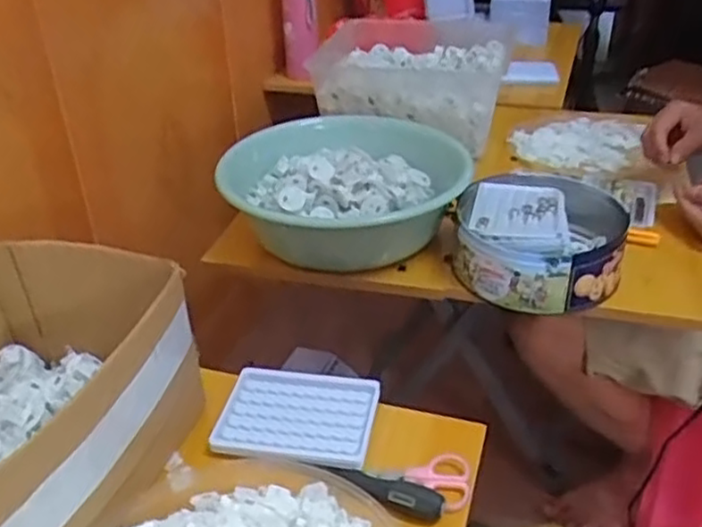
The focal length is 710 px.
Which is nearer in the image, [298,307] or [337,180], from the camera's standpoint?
[337,180]

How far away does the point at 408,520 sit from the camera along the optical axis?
20.95 inches

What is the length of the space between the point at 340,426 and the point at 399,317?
0.773m

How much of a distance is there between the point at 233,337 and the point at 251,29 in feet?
1.955

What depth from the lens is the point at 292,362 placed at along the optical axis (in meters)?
1.430

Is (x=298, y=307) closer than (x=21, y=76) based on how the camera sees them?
No

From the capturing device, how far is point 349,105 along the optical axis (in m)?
1.005

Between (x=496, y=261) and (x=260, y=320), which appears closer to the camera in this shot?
(x=496, y=261)

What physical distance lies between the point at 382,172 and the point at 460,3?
1.774 ft

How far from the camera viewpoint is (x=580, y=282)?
28.77 inches

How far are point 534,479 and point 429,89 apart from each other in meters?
0.638

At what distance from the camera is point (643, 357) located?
81.8cm

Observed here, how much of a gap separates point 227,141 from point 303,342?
439 mm

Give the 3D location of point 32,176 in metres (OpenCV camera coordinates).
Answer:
(-0.391, -0.107, 0.869)

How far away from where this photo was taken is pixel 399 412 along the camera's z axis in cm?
63.9

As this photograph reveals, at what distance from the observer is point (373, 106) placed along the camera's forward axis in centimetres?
99.5

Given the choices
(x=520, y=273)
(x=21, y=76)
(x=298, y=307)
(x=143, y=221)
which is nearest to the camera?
(x=520, y=273)

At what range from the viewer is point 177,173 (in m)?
1.153

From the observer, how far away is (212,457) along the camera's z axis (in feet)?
1.958

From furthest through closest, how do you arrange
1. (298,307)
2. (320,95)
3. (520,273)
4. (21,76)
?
(298,307)
(320,95)
(21,76)
(520,273)

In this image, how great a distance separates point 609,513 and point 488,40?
75.5 cm

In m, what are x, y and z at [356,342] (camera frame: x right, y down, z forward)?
(0.012, 0.161, 1.441)

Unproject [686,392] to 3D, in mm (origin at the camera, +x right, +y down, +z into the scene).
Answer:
(402, 155, 847)
